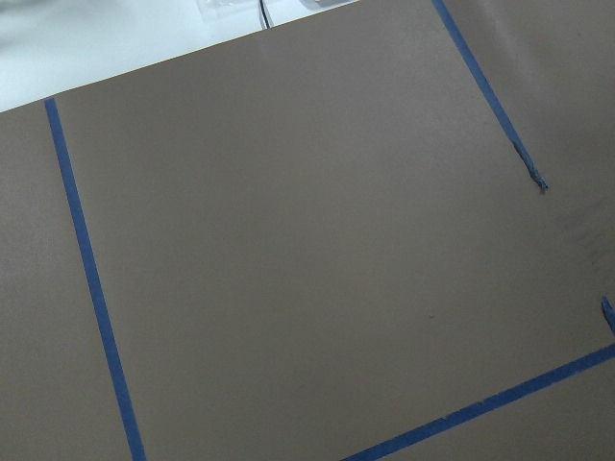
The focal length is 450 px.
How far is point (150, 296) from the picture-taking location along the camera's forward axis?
382 millimetres

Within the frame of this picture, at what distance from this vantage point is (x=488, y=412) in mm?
359

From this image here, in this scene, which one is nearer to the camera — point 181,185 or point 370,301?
point 370,301

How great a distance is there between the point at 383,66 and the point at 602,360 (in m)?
0.329

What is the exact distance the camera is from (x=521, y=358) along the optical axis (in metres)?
0.371

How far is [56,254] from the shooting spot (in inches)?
15.39

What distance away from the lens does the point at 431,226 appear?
0.401m

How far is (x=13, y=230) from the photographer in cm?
39.6

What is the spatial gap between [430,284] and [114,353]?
0.271 m

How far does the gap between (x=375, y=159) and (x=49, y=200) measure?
300mm

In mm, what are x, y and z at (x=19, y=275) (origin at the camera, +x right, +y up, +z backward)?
(-249, -36, -385)

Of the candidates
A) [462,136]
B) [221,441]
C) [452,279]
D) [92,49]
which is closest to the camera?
[221,441]

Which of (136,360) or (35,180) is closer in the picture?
(136,360)

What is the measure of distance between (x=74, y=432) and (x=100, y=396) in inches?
1.28

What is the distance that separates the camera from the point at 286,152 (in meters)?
0.419

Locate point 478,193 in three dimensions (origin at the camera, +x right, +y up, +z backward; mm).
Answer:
(156, 36, -409)

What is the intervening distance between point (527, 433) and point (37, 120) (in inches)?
20.27

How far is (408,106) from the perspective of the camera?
43.3 cm

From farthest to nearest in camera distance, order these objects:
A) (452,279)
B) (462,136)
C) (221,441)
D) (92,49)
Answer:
(92,49), (462,136), (452,279), (221,441)

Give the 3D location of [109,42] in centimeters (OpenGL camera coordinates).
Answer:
(-25.5, 24.5, -57.2)

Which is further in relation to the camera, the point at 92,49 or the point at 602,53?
the point at 92,49

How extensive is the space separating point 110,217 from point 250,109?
0.163m

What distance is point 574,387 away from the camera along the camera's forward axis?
1.197 feet
